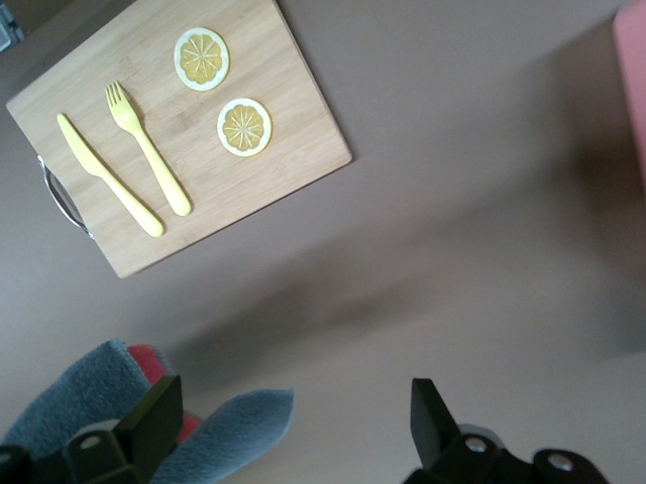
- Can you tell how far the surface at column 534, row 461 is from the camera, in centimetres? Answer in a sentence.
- The camera sees the surface at column 534, row 461 at a depth of 9.8 cm.
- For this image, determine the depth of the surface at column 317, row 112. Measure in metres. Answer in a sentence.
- The surface at column 317, row 112 lies at roughly 0.398 m from the camera.
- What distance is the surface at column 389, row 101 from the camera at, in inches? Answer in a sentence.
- Seen from the camera, the surface at column 389, row 101 lies at a depth of 15.6 in.
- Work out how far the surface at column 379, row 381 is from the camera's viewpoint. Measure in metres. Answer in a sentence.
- The surface at column 379, row 381 lies at roughly 0.497 m from the camera.
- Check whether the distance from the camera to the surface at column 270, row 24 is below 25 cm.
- no
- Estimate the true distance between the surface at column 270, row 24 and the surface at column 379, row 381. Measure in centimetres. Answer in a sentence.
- The estimated distance from the surface at column 379, row 381 to the surface at column 270, row 24 is 42.6 cm.
